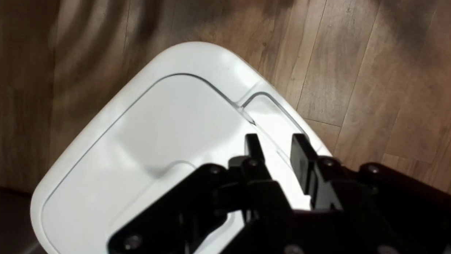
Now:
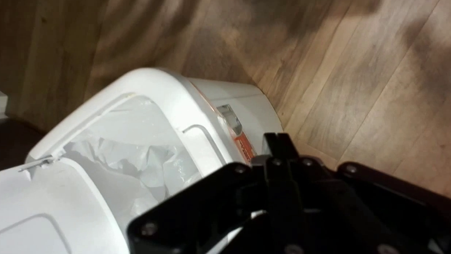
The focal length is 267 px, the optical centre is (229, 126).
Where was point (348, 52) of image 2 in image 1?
[326, 20]
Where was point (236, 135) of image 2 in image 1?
hidden
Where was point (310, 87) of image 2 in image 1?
[298, 62]
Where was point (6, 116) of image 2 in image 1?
out of view
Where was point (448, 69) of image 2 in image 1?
[417, 15]
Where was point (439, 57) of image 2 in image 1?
[407, 6]
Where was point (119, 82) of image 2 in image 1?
[149, 68]
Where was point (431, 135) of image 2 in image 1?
[418, 79]
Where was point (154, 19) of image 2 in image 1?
[117, 31]
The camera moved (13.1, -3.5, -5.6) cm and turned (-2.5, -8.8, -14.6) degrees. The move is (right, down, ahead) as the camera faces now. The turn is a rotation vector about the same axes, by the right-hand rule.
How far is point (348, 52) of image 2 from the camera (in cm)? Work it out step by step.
Match in image 1: (326, 20)
Lens distortion: small
With the camera's turn undone = (326, 20) rotated by (2.5, 8.8, 14.6) degrees = (406, 34)
Disparity in x = 406 - 348 = 58 px
Pixels from centre = 406 - 229 = 177 px
Depth = (focal length · move right - pixels from centre · move ahead) / disparity = (267 · 13.1 - 177 · (-5.6)) / 58 = (3497.7 - (-991.2)) / 58 = 4488.9 / 58 = 77.4 cm
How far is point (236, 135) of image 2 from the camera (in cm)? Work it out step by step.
Match in image 1: hidden, so can't triangulate
Depth ≈ 41.6 cm
